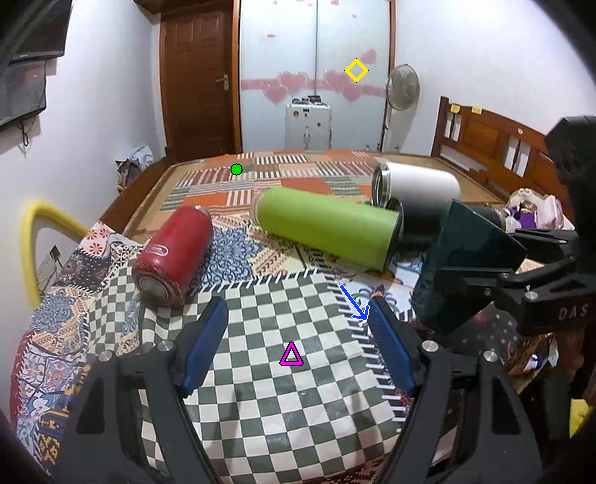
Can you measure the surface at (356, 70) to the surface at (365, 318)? ~91.2 in
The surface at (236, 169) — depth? ~41.1 in
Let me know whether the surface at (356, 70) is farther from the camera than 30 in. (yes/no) yes
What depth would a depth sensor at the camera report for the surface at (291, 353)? ~6.5 in
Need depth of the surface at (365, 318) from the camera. ~7.5 in
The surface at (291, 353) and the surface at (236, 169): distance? ~40.2 in
